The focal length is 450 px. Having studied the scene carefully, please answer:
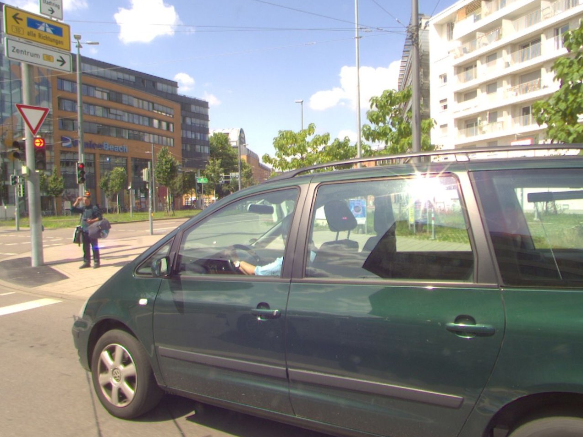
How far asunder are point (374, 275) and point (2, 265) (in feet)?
38.9

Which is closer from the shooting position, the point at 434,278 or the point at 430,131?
the point at 434,278

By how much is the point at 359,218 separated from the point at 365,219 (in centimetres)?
5

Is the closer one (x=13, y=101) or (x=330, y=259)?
(x=330, y=259)

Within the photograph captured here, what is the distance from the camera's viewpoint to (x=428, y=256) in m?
3.68

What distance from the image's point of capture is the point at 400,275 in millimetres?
3785

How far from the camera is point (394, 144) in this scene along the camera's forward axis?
1825cm

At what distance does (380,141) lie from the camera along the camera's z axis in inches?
789

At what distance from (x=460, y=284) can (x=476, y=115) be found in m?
48.7

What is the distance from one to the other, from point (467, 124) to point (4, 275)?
157ft

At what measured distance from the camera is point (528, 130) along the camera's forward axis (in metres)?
40.4

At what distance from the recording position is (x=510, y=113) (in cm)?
4284

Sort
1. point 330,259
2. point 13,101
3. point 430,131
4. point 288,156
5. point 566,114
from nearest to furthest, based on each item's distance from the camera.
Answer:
point 330,259, point 13,101, point 566,114, point 430,131, point 288,156

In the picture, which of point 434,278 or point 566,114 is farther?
point 566,114

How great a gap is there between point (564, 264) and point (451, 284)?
31.2 inches

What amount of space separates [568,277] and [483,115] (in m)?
47.5

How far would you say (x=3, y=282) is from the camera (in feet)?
30.3

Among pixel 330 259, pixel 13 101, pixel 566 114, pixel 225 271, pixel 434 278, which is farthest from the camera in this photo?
pixel 566 114

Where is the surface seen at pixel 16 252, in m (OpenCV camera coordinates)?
(-9.50, 1.12, 15.33)

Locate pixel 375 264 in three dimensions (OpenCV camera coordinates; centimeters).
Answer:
(58, 31, 316)

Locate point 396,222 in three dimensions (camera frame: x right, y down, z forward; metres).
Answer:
(0.73, 0.03, 3.14)

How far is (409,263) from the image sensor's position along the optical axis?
3.72 metres

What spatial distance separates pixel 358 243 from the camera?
2766mm
